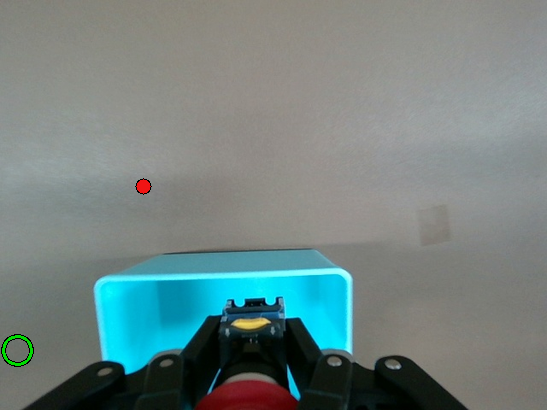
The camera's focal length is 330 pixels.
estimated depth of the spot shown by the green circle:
10 inches
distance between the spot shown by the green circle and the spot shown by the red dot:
7 inches
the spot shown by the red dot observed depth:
10 inches
